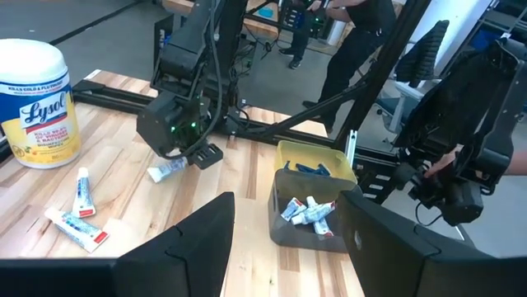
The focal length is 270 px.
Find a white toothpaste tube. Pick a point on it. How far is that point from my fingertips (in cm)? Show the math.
Where the fingertips would meet: pixel (289, 197), depth ~ 11.0 cm
White toothpaste tube: pixel (86, 234), depth ~ 42.9 cm
Forward = object depth - fingertip depth = 42.9 - 11.0 = 31.9 cm
Right of the fingertips ~ -29.9 cm
Down from the fingertips ~ 11.6 cm
Distance = sqrt(forward**2 + right**2 + down**2) = sqrt(31.9**2 + (-29.9)**2 + 11.6**2) = 45.2 cm
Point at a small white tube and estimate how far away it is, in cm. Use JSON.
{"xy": [160, 172], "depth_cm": 57.7}
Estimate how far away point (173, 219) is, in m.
0.502
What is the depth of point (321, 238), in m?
0.504
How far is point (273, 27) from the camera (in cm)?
184.5
